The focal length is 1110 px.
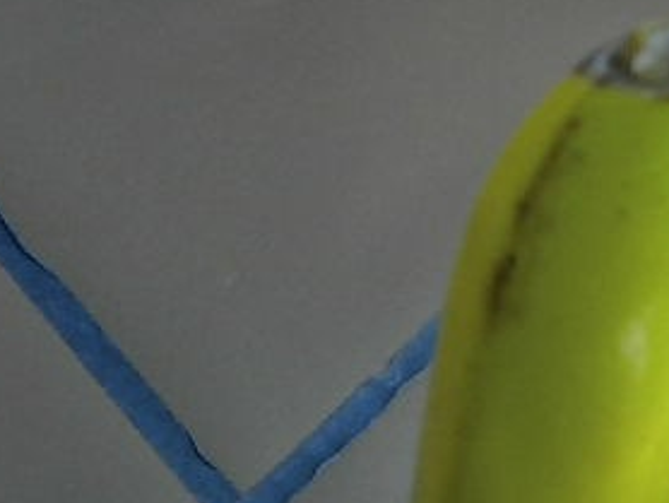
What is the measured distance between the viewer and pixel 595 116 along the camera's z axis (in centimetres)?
11.5

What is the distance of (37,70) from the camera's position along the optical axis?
0.333 meters

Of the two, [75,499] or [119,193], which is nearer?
[75,499]

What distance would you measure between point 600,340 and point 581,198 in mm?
15

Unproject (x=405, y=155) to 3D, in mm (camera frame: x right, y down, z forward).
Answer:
(23, -31, 361)

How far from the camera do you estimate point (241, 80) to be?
35.3 cm

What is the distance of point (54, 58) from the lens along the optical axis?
336mm

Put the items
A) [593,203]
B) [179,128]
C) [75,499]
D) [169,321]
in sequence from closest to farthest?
[593,203]
[75,499]
[169,321]
[179,128]

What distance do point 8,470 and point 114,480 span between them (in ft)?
0.087

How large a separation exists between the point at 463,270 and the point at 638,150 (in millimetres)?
23

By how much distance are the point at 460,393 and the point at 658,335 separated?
2.2 centimetres

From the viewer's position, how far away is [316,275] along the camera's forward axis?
0.337m

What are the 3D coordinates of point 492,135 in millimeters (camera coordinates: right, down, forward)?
(53, -39, 373)

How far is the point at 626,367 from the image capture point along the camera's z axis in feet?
0.362

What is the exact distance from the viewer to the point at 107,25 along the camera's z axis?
0.345 metres

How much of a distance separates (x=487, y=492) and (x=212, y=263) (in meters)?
0.220

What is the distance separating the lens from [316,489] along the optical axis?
31.6cm

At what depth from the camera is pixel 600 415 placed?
11.1cm

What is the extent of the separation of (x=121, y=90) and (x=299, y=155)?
0.058 m

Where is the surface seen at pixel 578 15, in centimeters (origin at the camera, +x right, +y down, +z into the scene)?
(9.1, -8.7, 40.3)

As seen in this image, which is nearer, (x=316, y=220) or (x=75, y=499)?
(x=75, y=499)

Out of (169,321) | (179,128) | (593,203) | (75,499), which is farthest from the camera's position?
(179,128)
